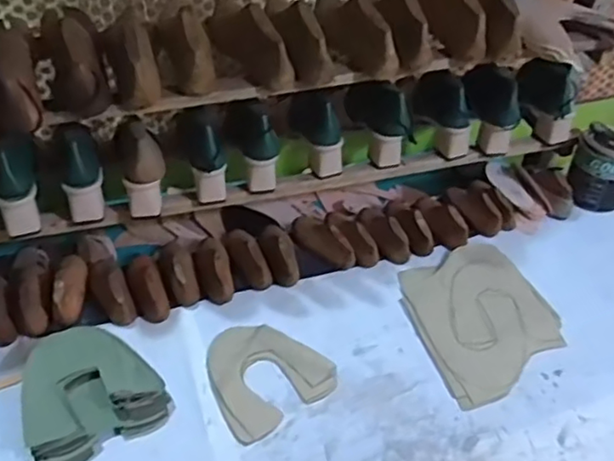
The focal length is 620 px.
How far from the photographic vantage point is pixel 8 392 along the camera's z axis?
2.717 feet

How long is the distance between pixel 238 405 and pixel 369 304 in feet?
0.90

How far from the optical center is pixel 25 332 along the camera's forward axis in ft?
2.95

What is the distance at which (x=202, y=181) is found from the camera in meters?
0.96

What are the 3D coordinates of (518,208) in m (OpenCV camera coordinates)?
(0.388, -0.040, 1.132)

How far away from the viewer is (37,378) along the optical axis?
80.9cm

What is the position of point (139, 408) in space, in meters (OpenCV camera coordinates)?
(-0.216, 0.231, 0.798)

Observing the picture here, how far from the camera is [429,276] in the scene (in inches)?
40.13

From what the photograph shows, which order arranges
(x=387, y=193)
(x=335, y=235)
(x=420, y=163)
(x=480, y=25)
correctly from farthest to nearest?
(x=387, y=193) > (x=420, y=163) > (x=335, y=235) > (x=480, y=25)

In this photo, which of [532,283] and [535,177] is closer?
[532,283]

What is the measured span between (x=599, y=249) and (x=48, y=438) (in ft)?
3.02

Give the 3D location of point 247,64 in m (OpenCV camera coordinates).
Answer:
(-0.089, -0.247, 0.914)

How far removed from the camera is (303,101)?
1.03 metres

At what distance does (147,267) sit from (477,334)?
51.3cm

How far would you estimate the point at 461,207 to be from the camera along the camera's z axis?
3.735ft

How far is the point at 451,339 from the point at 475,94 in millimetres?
449

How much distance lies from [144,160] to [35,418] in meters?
0.38

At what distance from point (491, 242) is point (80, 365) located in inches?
27.37

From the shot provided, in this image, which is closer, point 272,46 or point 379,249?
point 272,46

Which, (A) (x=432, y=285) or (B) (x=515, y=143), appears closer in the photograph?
(A) (x=432, y=285)

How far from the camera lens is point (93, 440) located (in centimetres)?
77.9

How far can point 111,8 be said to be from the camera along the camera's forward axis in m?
1.09

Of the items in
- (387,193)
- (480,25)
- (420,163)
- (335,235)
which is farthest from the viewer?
(387,193)
